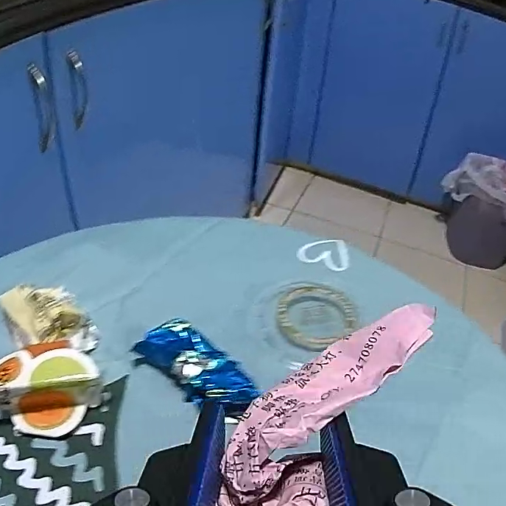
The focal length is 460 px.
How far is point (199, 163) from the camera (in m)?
0.923
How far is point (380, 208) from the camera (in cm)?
153.9
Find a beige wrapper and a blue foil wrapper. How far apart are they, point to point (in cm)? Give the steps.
Beige wrapper: at (42, 314), depth ~ 28.0 cm
Blue foil wrapper: at (197, 362), depth ~ 27.1 cm
Difference across the image ~ 11.4 cm
Depth difference = 28.0 - 27.1 = 0.9 cm
Total distance = sqrt(difference across the image**2 + depth difference**2) = sqrt(11.4**2 + 0.9**2) = 11.4 cm
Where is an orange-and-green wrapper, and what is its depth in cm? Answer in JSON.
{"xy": [42, 384], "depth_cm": 23.5}
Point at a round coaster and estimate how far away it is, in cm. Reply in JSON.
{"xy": [314, 314], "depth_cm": 33.6}
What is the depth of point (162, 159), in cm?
76.6
